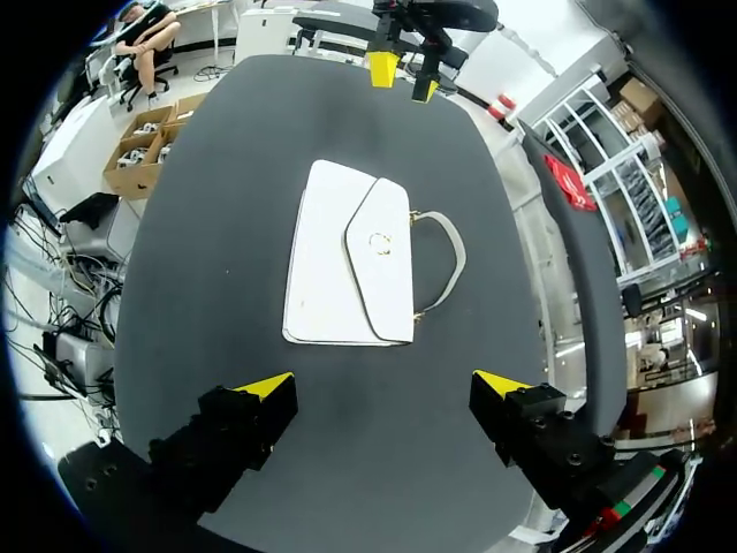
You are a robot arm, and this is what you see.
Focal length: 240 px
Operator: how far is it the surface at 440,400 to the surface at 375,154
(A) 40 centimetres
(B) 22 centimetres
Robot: A
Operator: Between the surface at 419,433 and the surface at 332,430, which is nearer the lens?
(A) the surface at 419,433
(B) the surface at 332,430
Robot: B
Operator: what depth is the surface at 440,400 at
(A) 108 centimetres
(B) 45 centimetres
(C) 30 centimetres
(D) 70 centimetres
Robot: C
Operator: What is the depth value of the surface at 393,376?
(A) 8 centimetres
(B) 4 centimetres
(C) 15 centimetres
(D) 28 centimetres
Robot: D
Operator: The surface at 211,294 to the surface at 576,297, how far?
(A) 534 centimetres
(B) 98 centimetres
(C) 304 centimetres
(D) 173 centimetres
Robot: C
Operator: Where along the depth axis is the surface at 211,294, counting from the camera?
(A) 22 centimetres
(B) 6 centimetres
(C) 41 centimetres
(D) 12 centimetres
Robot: A
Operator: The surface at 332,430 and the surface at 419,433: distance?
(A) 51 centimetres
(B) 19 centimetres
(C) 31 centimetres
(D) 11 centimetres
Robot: D
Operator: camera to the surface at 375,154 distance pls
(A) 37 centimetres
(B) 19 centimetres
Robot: A
